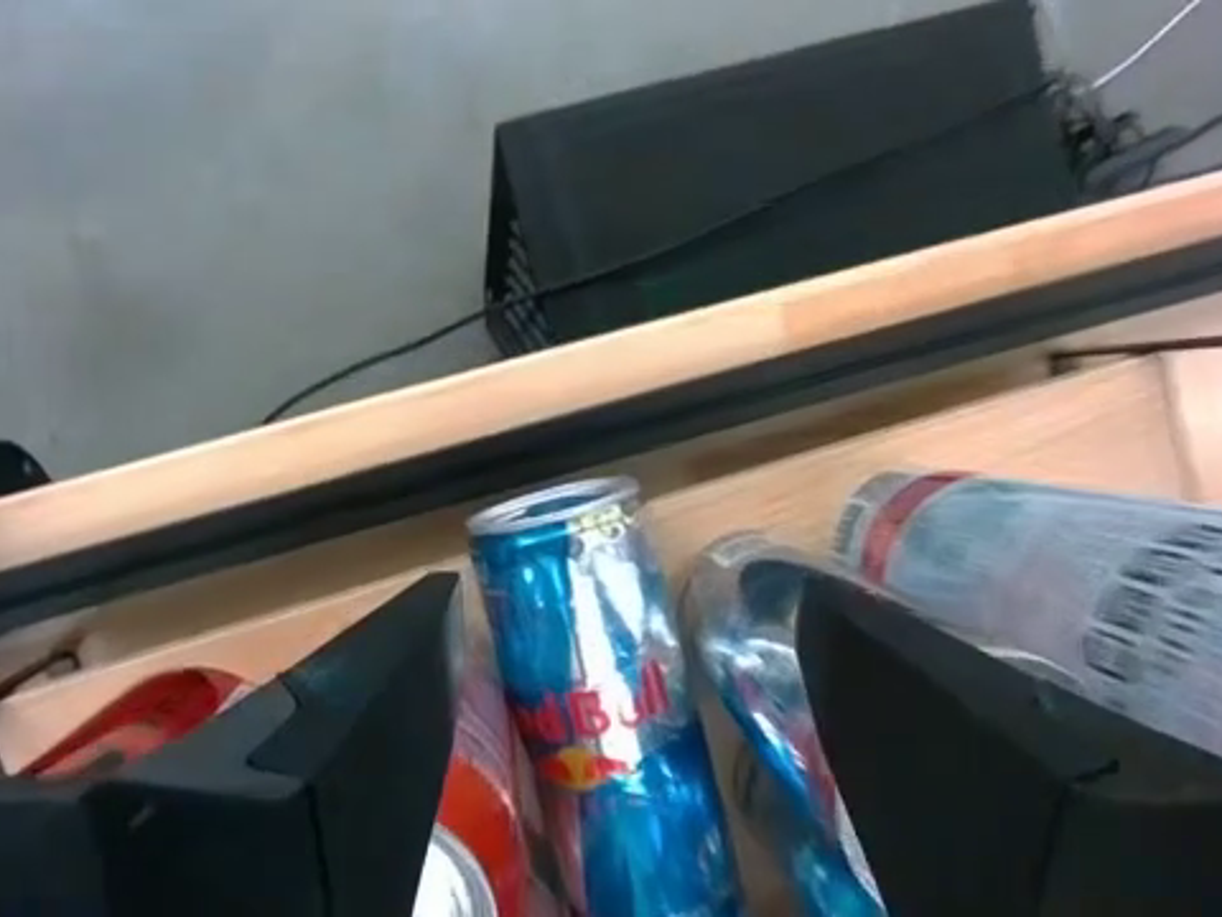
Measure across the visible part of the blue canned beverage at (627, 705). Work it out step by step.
Real size ≈ 4.7 cm
Endpoints: (520, 732), (686, 691)
Size in the image = √((686 - 520)² + (732 - 691)²) = 171 px
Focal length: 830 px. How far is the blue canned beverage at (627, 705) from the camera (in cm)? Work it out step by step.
Distance = focal length × real size / size in the image = 830 × 4.7 / 171 = 22.8 cm
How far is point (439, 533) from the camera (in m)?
0.30
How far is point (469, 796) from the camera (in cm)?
16.8
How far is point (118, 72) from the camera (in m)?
1.05
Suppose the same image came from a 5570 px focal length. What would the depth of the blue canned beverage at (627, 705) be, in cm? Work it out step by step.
Distance = focal length × real size / size in the image = 5570 × 4.7 / 171 = 153.1 cm
